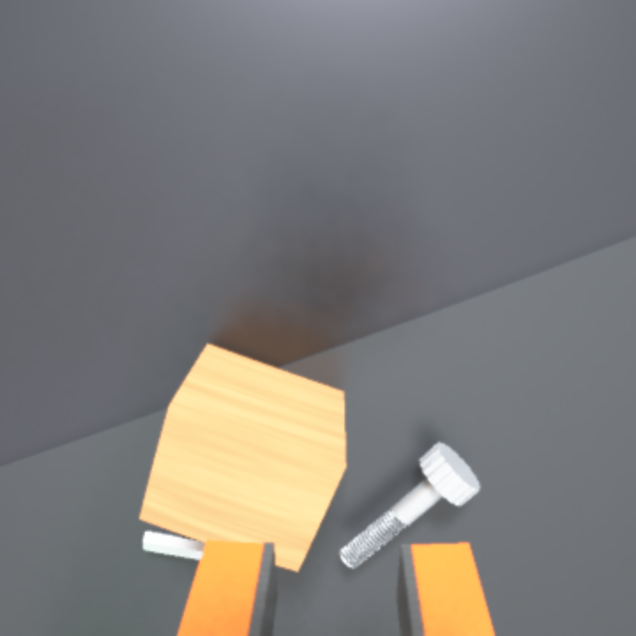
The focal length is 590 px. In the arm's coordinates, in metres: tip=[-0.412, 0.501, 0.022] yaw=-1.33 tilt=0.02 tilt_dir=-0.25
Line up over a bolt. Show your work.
Bolt: at (440, 481)
Spot straight below the gripper: (337, 465)
Offset right in the picture ≈ 0.037 m
Offset up in the picture ≈ -0.026 m
Picture right, in the arm's axes = (cos(yaw), sin(yaw)) = (cos(-1.33), sin(-1.33)) = (0.238, -0.971)
Picture up, in the arm's axes = (-sin(yaw), cos(yaw)) = (0.971, 0.238)
Move = offset right · picture right + offset up · picture up = 0.037 · (0.238, -0.971) + (-0.026) · (0.971, 0.238) = (-0.016, -0.042) m
New position = tip + move = (-0.412, 0.501) + (-0.016, -0.042) = (-0.428, 0.459) m
Length of the move = √((-0.016)² + (-0.042)²) = 0.045 m
Already lined up (within 0.02 m)? 0.045 ≥ 0.02, so no
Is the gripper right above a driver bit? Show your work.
Driver bit: at (174, 545)
Spot straight below the gripper: (337, 465)
Offset right in the picture ≈ -0.068 m
Offset up in the picture ≈ -0.070 m
Picture right, in the arm's axes = (cos(yaw), sin(yaw)) = (cos(-1.33), sin(-1.33)) = (0.238, -0.971)
Picture up, in the arm's axes = (-sin(yaw), cos(yaw)) = (0.971, 0.238)
Move = offset right · picture right + offset up · picture up = -0.068 · (0.238, -0.971) + (-0.070) · (0.971, 0.238) = (-0.084, 0.049) m
New position = tip + move = (-0.412, 0.501) + (-0.084, 0.049) = (-0.496, 0.550) m
Length of the move = √((-0.084)² + 0.049²) = 0.097 m
Lined up (within 0.02 m)? 0.097 ≥ 0.02, so no
